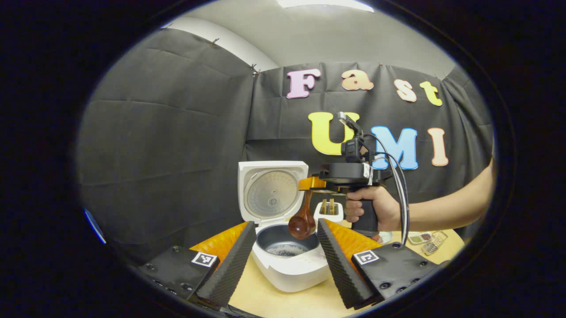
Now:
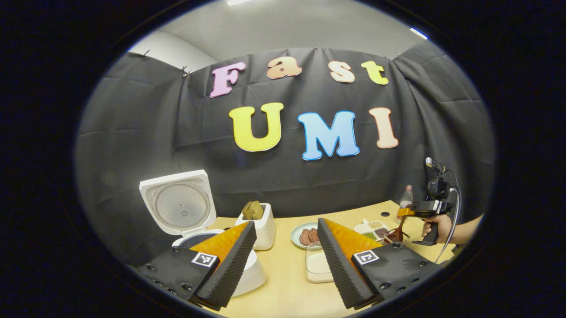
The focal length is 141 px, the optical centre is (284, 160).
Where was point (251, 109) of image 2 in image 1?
[330, 115]
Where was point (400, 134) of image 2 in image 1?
[450, 154]
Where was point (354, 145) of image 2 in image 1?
[414, 161]
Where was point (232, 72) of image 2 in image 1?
[308, 77]
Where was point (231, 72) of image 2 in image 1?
[306, 77]
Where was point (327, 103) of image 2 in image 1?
[395, 119]
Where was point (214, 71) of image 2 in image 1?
[289, 74]
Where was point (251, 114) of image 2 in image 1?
[329, 120]
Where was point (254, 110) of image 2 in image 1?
[332, 117]
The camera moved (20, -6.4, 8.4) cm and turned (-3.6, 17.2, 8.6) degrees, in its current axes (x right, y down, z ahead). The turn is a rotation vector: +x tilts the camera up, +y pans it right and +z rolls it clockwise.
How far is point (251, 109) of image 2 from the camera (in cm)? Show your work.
Match in image 1: (330, 115)
Lens distortion: too large to triangulate
Depth by eye ≈ 84.3 cm
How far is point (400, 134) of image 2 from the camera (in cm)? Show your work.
Match in image 1: (450, 154)
Lens distortion: too large to triangulate
Depth by eye ≈ 67.0 cm
